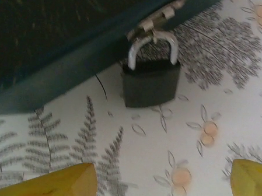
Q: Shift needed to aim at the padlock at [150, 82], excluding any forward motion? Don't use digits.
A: Left by one centimetre, then up by two centimetres
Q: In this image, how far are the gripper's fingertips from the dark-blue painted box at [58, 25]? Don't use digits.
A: Seven centimetres
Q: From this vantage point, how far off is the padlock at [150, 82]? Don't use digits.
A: Twelve centimetres
